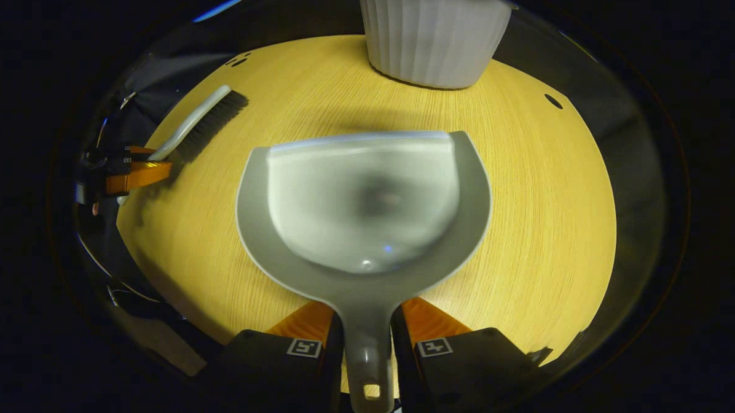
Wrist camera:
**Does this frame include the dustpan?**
Yes

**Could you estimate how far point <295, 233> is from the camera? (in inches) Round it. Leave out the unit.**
7

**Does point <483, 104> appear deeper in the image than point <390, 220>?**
Yes

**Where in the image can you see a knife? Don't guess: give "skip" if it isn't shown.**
skip

